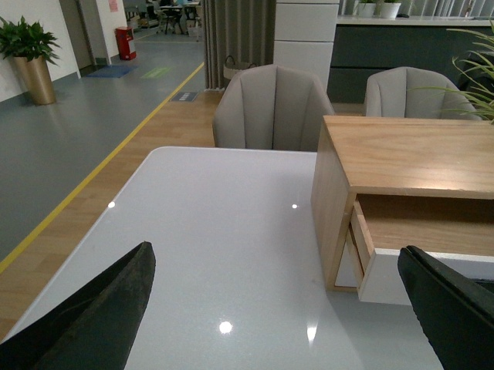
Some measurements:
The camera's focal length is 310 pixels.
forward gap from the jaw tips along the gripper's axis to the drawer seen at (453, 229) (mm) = 271
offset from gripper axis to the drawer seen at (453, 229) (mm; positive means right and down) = (286, 198)
